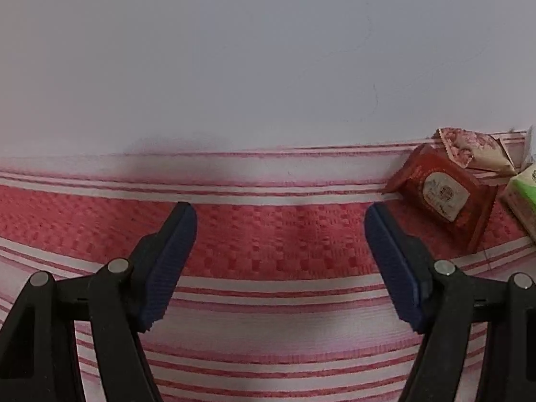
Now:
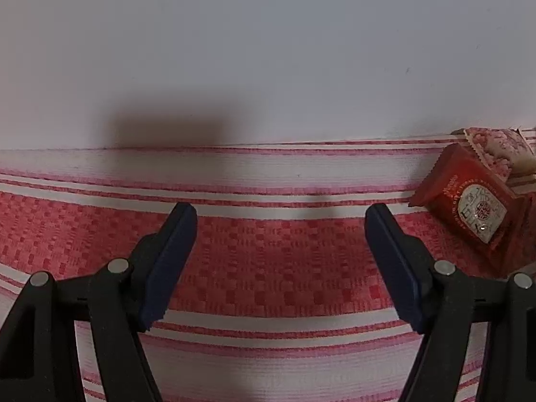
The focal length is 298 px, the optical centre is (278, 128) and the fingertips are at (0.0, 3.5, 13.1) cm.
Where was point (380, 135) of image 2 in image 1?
[359, 140]
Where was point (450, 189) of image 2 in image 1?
[415, 176]
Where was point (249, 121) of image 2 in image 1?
[244, 131]
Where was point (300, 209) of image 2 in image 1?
[290, 197]
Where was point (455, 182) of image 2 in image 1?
[419, 170]
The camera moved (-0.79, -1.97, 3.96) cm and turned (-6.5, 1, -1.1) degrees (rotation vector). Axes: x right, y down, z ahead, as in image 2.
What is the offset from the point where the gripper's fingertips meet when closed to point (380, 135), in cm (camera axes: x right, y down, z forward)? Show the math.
Match in image 1: (359, 140)
Lens distortion: small
Corrected for the turn = (359, 140) rotated by (6.5, -1, 1.1) degrees = (354, 108)
Disparity in y = 108 - 135 = -27 px
Pixels from centre = 108 - 128 = -20 px
Depth = (focal length * move down - pixels from centre * move ahead) / disparity = (298 * (-1.97) - (-20) * 3.96) / (-27) = (-587.06 - (-79.2)) / (-27) = -507.86 / (-27) = 18.8 cm
Right of the camera: about 6.7 cm
Down from the camera: about 0.4 cm
Offset = (right, down, depth) - fingertips = (6.7, 0.4, 18.8) - (0.0, 3.5, 13.1) = (6.7, -3.1, 5.7) cm
Between the fingers? no
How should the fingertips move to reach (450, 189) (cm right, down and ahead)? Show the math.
Match in image 1: (415, 176)
Lens distortion: too large to triangulate
Depth: about 14.1 cm
Right of the camera: about 9.4 cm
Down from the camera: about 3.3 cm
Offset = (right, down, depth) - fingertips = (9.4, 3.3, 14.1) - (0.0, 3.5, 13.1) = (9.4, -0.2, 1.0) cm
Between the fingers? no
